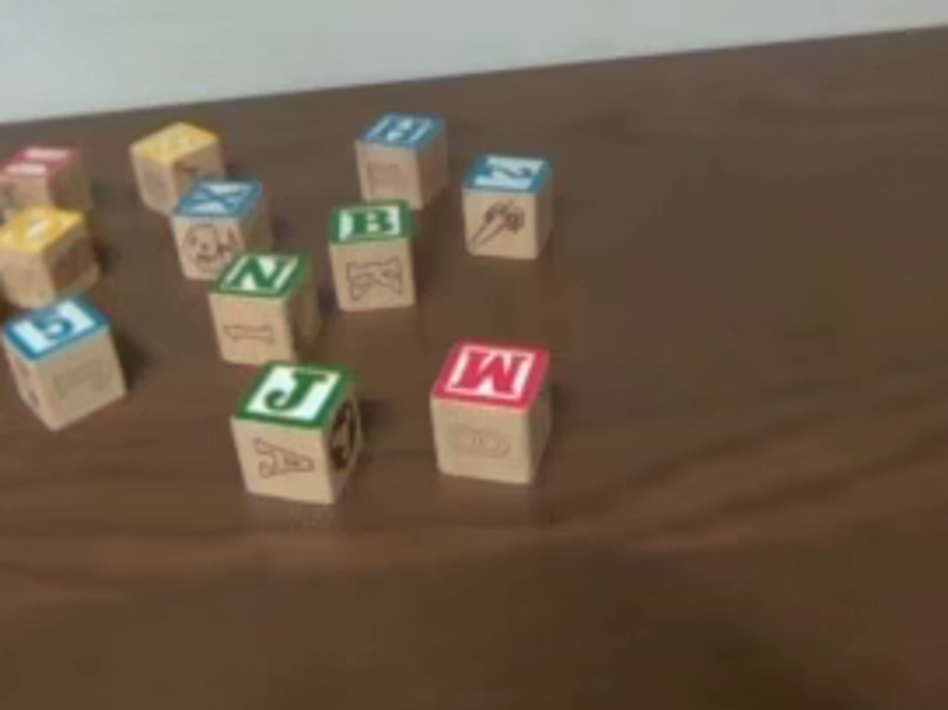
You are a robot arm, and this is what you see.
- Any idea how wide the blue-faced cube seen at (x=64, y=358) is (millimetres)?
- roughly 35 mm
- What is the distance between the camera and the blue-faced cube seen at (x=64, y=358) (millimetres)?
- roughly 381 mm
